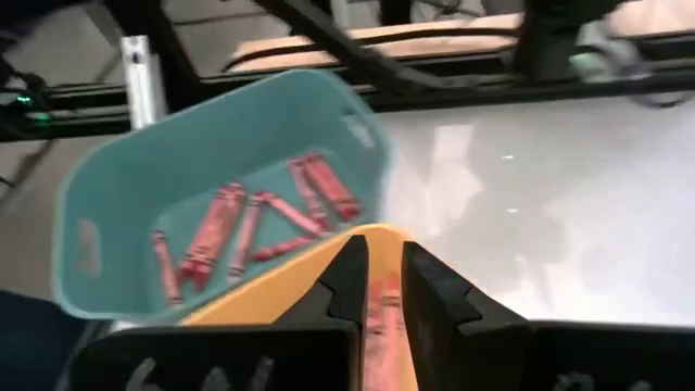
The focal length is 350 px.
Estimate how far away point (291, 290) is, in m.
0.204
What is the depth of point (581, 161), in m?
0.301
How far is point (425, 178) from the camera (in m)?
0.309
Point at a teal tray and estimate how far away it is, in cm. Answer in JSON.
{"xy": [138, 189], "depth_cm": 27.5}
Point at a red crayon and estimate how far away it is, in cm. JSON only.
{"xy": [169, 286], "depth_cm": 25.1}
